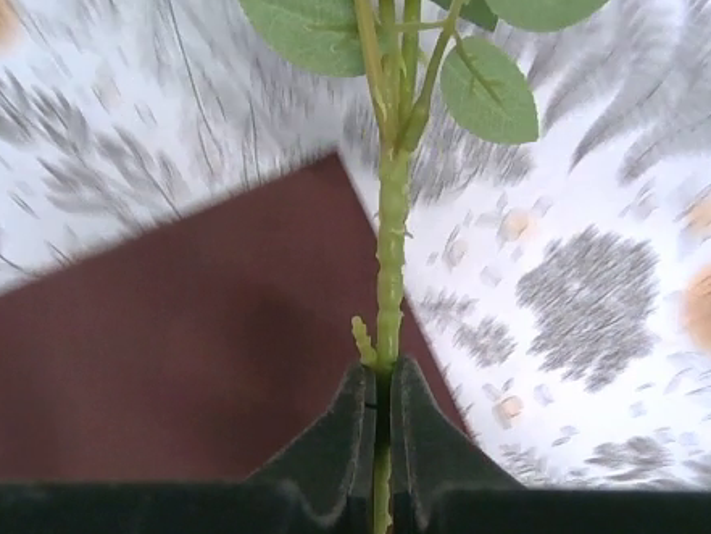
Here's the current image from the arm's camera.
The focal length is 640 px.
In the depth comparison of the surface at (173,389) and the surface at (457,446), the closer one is the surface at (457,446).
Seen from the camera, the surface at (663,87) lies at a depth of 0.26 meters.
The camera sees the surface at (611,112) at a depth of 0.25 meters.
